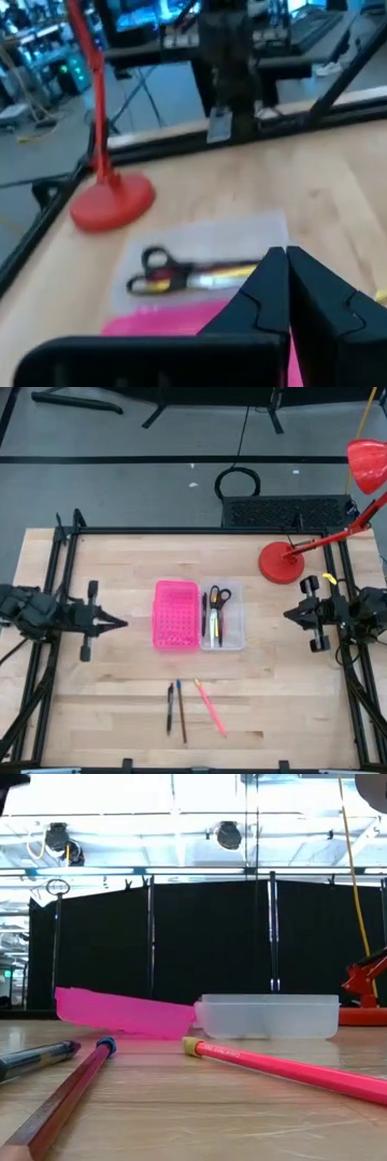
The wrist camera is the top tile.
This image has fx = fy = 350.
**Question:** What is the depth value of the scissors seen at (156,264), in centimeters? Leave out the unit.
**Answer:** 47

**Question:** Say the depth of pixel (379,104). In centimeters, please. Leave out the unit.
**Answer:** 69

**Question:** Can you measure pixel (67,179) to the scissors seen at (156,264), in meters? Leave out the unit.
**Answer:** 0.39

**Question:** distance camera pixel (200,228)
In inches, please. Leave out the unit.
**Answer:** 20

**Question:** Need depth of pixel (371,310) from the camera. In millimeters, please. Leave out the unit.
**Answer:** 60

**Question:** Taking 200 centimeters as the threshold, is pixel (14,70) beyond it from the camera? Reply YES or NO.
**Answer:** YES

